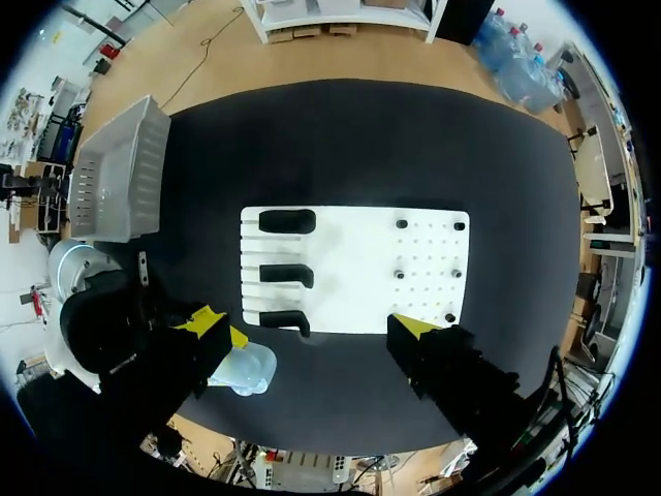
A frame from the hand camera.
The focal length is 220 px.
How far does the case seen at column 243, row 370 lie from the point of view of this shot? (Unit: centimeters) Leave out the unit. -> 9.6
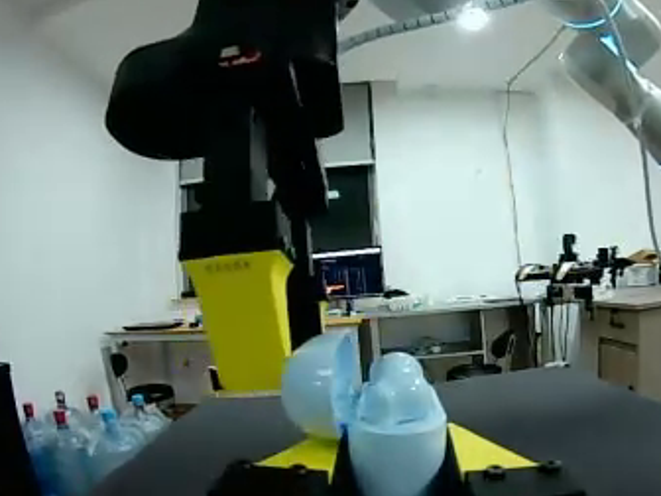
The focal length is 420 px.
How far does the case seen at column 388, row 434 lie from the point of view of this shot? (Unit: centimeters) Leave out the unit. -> 8.0
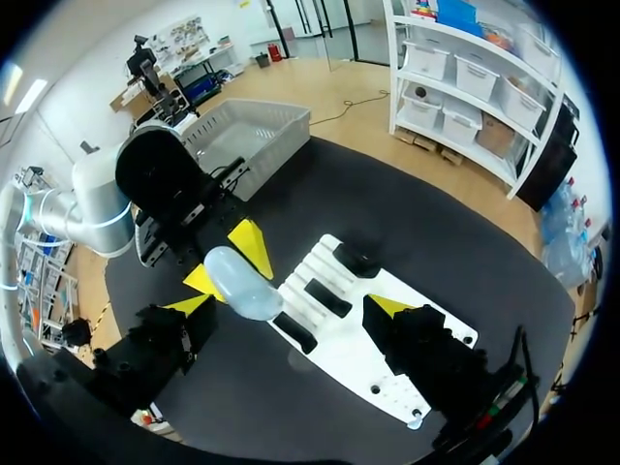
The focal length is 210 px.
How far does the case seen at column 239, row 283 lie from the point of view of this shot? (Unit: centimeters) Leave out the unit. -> 10.2
